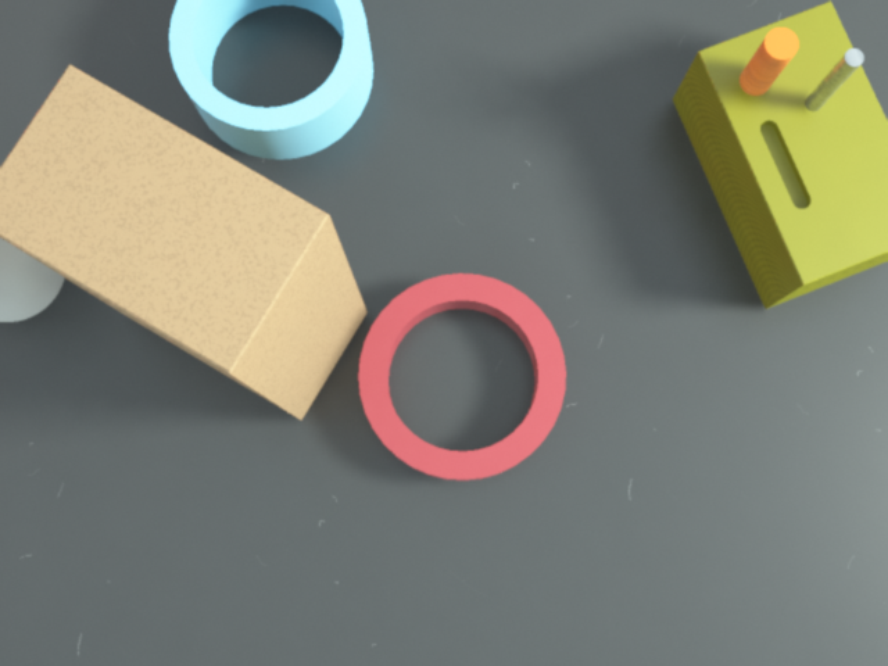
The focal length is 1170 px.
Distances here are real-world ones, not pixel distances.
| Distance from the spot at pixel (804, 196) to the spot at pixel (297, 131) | 24.9 centimeters |
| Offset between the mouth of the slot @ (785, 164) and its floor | 0.6 centimeters |
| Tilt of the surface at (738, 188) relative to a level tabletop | 90° |
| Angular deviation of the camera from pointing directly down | 9° |
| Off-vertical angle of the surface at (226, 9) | 0° |
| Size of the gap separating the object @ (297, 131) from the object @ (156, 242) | 4.0 centimeters |
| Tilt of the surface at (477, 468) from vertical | 90° |
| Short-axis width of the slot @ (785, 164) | 0.9 centimeters |
